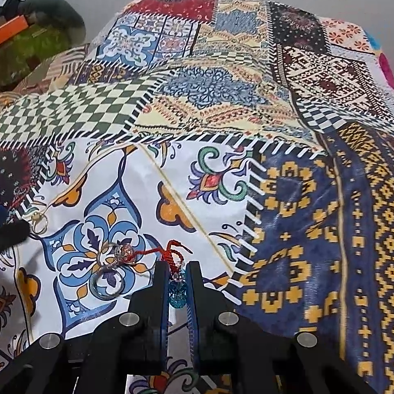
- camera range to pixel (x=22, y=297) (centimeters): 14.7
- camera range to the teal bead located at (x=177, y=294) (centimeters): 12.2
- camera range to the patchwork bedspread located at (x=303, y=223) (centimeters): 15.4
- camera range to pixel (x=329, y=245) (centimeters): 12.4
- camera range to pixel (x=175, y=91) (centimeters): 25.7
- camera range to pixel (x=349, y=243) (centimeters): 12.1
